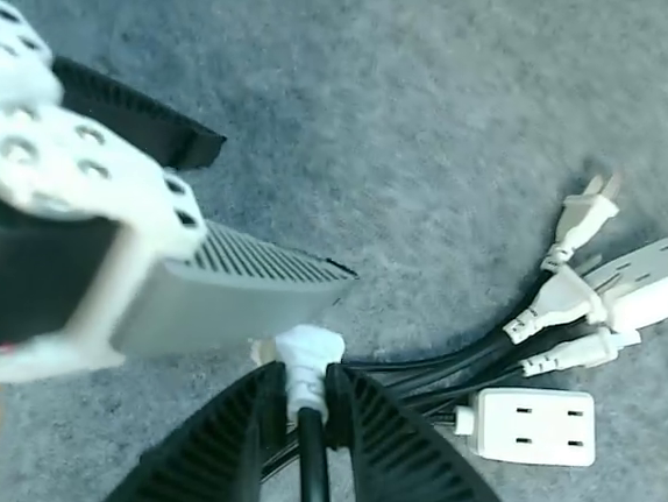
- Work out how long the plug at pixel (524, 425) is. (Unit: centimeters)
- 5.5cm.
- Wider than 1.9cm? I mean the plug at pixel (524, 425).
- Yes.
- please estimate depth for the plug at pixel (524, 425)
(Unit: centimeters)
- 21.5cm.
